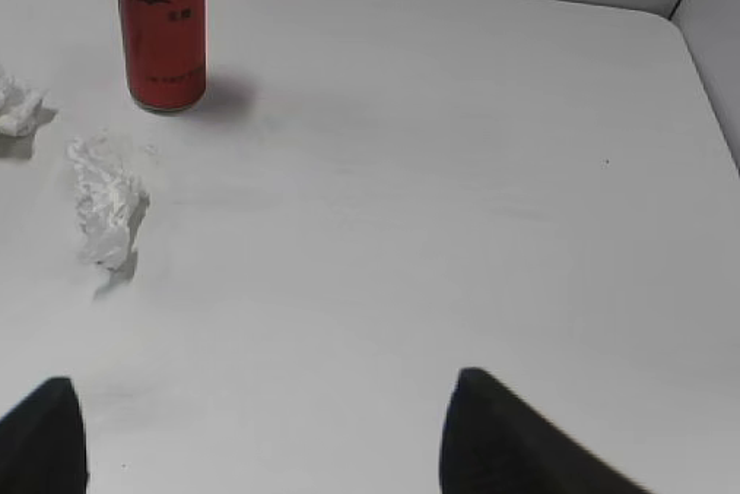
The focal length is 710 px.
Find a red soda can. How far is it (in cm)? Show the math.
Pixel: (159, 34)
Endpoints: (123, 37), (206, 34)
Size in the image = √((206 - 123)² + (37 - 34)²) = 83 px
Physical size ≈ 5.2 cm
Depth = focal length × physical size / size in the image = 710 × 5.2 / 83 = 44.5 cm
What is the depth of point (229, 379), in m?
0.358
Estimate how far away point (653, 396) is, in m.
0.364
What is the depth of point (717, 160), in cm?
48.3
